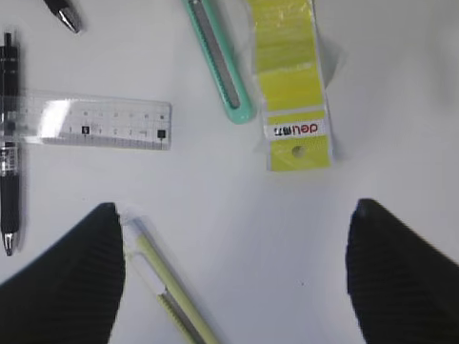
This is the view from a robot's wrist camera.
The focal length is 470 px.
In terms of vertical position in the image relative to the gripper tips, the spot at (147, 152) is further up.
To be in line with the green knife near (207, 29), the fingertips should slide 11 millimeters left.
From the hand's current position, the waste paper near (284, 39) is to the right.
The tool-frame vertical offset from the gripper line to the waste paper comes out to 3 millimeters up.
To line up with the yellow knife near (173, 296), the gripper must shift left.
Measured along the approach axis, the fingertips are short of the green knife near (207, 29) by 174 millimeters.
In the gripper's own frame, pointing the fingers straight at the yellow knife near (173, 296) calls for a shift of 34 millimeters left and 147 millimeters down.
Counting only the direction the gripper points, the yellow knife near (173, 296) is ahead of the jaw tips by 118 millimeters.
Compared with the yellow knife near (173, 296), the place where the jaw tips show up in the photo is higher.
